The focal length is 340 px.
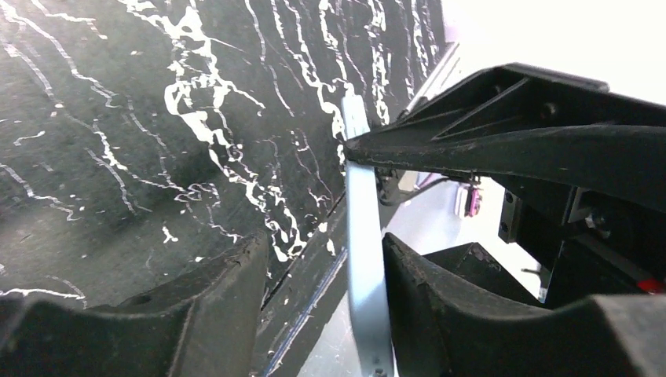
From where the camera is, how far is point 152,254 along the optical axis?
24.0cm

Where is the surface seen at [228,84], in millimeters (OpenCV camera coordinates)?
(-78, -85, 269)

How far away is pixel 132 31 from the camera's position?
20.7 centimetres

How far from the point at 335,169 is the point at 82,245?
10.53 inches

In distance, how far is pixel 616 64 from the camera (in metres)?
0.565

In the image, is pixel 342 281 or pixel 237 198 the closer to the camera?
pixel 237 198

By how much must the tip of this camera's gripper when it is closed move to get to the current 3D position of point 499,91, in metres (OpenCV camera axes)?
(0.079, -0.062, 0.000)

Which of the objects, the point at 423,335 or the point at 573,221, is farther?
the point at 573,221

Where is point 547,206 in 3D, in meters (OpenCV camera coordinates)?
(0.096, 0.007, 0.147)

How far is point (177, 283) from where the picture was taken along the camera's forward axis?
3.34 inches

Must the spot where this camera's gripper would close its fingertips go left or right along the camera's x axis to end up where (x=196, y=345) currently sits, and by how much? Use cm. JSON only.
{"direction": "left", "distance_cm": 2.2}

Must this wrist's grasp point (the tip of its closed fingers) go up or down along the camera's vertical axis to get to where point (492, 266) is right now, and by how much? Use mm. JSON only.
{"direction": "down", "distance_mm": 24}

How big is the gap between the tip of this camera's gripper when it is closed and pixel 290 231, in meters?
0.214

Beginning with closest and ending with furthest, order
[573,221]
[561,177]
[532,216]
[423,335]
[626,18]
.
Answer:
[423,335] → [561,177] → [573,221] → [532,216] → [626,18]

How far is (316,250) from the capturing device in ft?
1.327

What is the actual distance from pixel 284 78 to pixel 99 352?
0.304 meters

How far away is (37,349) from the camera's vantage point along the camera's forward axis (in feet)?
0.107

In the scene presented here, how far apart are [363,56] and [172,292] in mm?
400

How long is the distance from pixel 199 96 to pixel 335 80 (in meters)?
0.177

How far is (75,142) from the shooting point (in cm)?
19.2

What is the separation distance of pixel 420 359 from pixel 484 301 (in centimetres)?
2.0

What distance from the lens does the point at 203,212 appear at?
0.268m

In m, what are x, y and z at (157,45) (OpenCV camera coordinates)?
(-0.111, -0.096, 0.221)

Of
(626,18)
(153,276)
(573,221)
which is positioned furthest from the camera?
(626,18)

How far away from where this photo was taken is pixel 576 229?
14.7 cm

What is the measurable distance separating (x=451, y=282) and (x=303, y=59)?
0.297 meters
